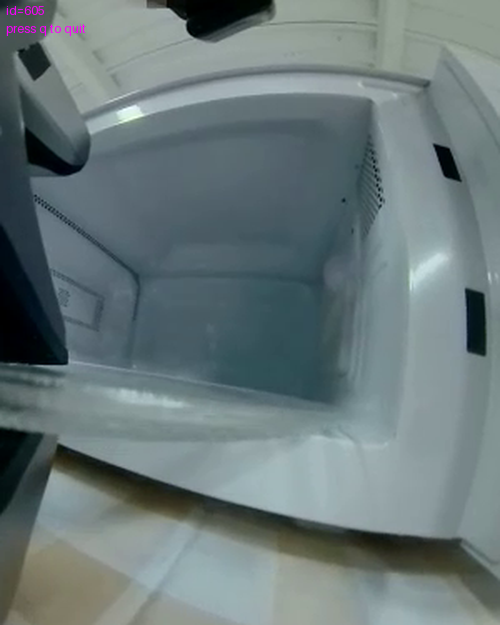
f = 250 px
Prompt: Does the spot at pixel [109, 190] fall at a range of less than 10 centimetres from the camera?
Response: no

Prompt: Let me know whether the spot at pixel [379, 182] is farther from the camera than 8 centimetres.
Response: yes

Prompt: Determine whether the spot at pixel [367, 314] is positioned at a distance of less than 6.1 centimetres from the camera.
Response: no

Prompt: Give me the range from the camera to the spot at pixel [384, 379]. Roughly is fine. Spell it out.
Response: ten centimetres

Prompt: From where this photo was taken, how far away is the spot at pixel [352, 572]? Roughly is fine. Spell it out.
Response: six centimetres

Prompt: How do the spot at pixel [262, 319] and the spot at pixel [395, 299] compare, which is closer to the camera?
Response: the spot at pixel [395, 299]

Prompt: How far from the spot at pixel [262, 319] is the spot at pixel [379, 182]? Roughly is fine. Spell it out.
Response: twenty-four centimetres

